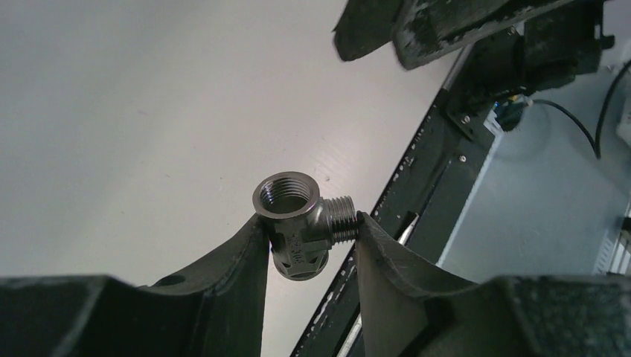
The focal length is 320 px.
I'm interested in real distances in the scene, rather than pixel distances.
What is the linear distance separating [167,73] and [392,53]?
265mm

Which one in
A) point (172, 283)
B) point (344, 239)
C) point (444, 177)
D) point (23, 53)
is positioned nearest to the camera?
point (172, 283)

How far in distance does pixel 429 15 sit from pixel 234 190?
0.264 metres

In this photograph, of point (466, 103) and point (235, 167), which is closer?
point (235, 167)

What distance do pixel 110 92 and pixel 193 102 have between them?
6.8 centimetres

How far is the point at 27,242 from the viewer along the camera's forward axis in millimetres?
252

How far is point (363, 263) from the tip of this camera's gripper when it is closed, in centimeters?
5.1

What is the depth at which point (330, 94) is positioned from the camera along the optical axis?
14.35 inches

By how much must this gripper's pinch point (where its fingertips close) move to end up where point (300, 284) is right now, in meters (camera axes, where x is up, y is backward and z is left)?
(-0.096, -0.197, 0.016)

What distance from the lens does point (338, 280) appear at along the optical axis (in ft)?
1.197

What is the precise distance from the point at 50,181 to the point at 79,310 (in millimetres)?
298

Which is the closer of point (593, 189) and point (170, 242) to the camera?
point (170, 242)

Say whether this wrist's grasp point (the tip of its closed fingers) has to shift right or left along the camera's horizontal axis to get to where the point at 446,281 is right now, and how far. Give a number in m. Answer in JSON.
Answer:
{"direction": "right", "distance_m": 0.031}

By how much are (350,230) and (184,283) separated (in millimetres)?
76

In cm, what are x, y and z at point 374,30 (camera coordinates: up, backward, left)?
(7.1, -15.1, -2.7)

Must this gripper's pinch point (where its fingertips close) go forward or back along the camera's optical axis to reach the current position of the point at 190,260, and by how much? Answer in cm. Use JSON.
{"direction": "forward", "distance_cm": 15.2}

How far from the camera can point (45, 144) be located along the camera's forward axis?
0.845 ft

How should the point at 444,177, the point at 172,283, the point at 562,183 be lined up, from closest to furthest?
the point at 172,283, the point at 444,177, the point at 562,183

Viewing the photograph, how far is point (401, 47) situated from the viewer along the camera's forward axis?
90 millimetres

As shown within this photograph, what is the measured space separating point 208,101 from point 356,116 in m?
0.167

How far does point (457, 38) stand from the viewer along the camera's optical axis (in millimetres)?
90

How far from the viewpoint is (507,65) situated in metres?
0.399

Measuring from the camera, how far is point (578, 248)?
0.561 metres

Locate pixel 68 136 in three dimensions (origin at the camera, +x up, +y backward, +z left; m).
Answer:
(0.036, -0.264, 0.208)

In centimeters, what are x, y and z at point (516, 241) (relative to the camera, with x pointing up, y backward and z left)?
(-9.5, -49.0, -30.7)

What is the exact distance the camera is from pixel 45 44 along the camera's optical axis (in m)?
0.258

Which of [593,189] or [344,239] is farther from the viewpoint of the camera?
[593,189]
